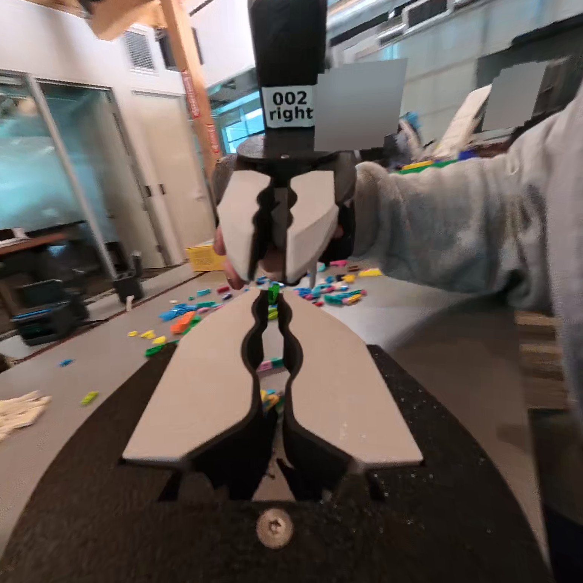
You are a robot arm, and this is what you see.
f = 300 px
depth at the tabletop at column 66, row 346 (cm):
43.9
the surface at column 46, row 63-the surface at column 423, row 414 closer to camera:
surface at column 423, row 414
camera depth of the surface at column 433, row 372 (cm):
24.9
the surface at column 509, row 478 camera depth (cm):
15.9
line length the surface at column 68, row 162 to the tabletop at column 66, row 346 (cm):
406.6
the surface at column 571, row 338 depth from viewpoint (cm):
20.5
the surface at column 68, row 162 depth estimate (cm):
346.8
